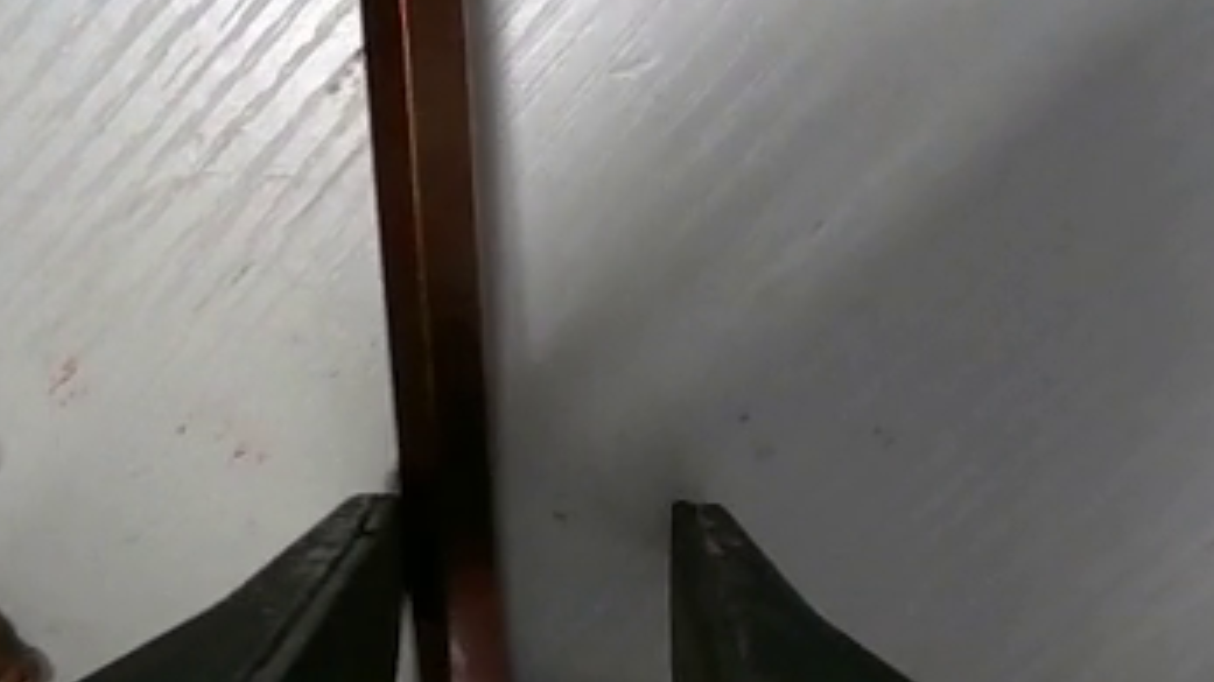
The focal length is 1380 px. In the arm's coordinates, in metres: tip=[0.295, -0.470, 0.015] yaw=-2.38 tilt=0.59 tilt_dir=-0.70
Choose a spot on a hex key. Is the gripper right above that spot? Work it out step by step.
Hex key: pixel (407, 50)
Spot straight below the gripper: (536, 520)
Error right in the picture ≈ -0.011 m
Error up in the picture ≈ 0.051 m
Picture right, in the arm's axes = (cos(yaw), sin(yaw)) = (cos(-2.38), sin(-2.38)) = (-0.724, -0.690)
Picture up, in the arm's axes = (-sin(yaw), cos(yaw)) = (0.690, -0.724)
Move = error right · picture right + error up · picture up = -0.011 · (-0.724, -0.690) + 0.051 · (0.690, -0.724) = (0.043, -0.029) m
New position = tip + move = (0.295, -0.470) + (0.043, -0.029) = (0.338, -0.499) m
Distance to move = √(0.043² + (-0.029)²) = 0.052 m
Lined up (within 0.02 m)? 0.052 ≥ 0.02, so no
